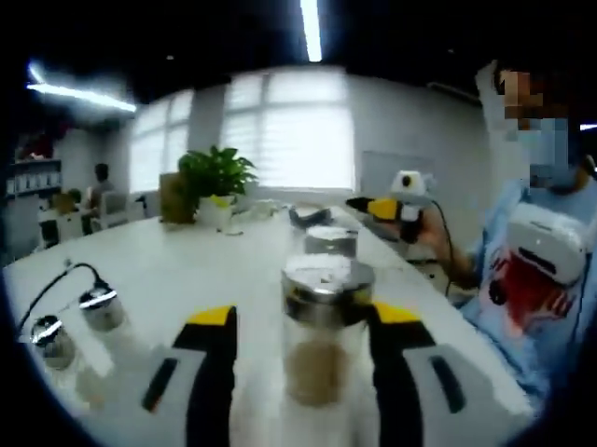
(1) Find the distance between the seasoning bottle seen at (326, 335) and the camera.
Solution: Around 9.3 centimeters.
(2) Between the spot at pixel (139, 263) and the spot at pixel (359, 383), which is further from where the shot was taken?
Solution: The spot at pixel (139, 263), it's more distant.
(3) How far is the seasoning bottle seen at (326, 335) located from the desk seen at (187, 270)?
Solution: It's about 35.9 centimeters.
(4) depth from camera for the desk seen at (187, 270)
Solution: 34.3 centimeters, roughly.
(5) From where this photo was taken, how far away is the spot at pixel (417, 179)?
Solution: Maybe 31.0 centimeters.
